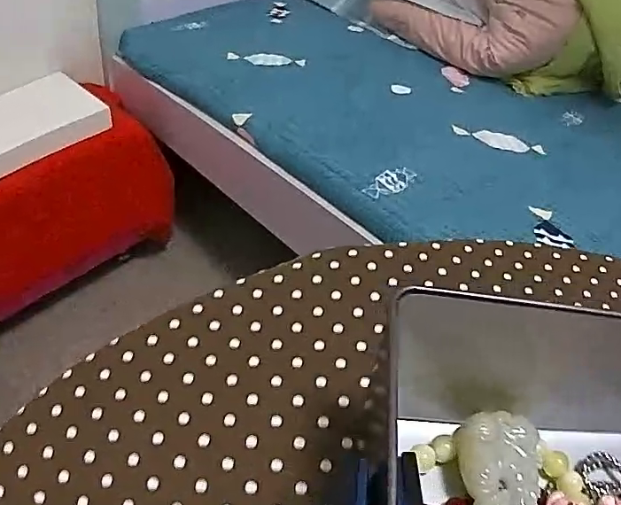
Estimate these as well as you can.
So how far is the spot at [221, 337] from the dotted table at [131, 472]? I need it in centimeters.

~6.5 centimetres.

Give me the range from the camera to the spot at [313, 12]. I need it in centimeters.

~135.4 centimetres.

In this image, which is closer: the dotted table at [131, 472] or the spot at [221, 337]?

The dotted table at [131, 472].

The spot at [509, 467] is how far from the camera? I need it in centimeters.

~15.0 centimetres.

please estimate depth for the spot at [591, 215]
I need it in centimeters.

~78.3 centimetres.

